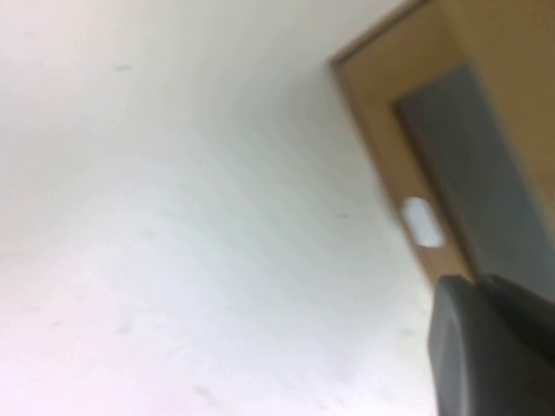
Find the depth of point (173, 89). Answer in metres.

0.297 metres

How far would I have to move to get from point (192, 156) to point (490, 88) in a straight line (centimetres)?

15.7 centimetres

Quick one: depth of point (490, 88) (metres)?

0.193 metres

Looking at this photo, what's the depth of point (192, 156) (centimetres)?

28.9 centimetres

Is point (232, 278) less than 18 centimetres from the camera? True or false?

false

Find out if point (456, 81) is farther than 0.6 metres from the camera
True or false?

false

